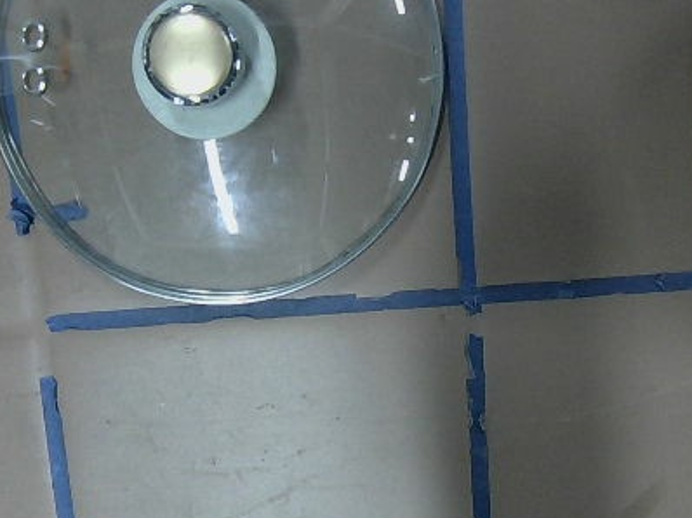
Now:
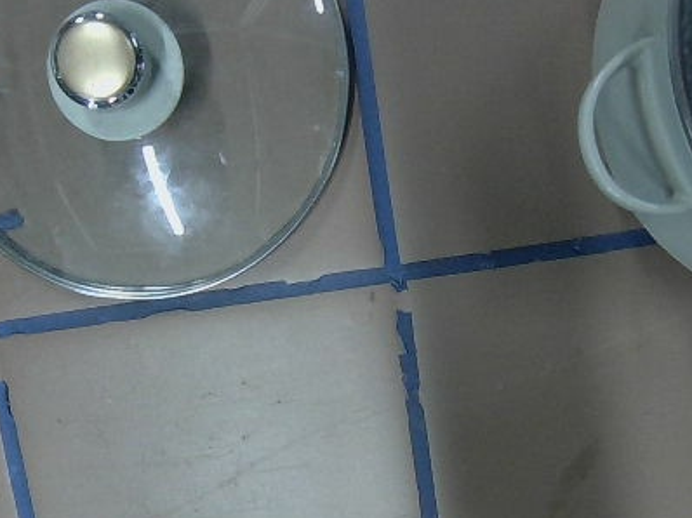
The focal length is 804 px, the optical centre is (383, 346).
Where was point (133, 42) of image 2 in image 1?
[230, 38]
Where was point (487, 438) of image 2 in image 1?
[549, 471]
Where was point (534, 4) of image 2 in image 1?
[638, 29]
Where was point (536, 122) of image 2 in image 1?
[629, 151]
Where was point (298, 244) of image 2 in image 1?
[372, 258]
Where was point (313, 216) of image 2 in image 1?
[391, 230]
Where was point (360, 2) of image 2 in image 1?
[459, 13]
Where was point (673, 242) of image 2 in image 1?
out of view
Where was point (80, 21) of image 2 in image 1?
[176, 13]
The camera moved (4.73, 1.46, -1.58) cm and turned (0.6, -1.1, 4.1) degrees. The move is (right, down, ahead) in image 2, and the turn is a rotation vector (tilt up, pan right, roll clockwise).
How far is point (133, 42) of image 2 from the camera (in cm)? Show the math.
Match in image 1: (230, 38)
Lens distortion: small
Corrected for the turn = (230, 38) rotated by (-0.6, 1.1, -4.1) degrees = (225, 60)
Disparity in x = 225 - 133 = 92 px
Pixels from centre = 225 - 383 = -158 px
Depth = (focal length * move right - pixels from centre * move ahead) / disparity = (804 * 4.73 - (-158) * (-1.58)) / 92 = (3802.92 - 249.64) / 92 = 3553.28 / 92 = 38.6 cm
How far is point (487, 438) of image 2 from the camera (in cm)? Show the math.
Match in image 1: (549, 471)
Lens distortion: small
Corrected for the turn = (549, 471) rotated by (-0.6, 1.1, -4.1) degrees = (574, 467)
Disparity in x = 574 - 487 = 87 px
Pixels from centre = 574 - 383 = 191 px
Depth = (focal length * move right - pixels from centre * move ahead) / disparity = (804 * 4.73 - 191 * (-1.58)) / 87 = (3802.92 - (-301.78)) / 87 = 4104.7 / 87 = 47.2 cm
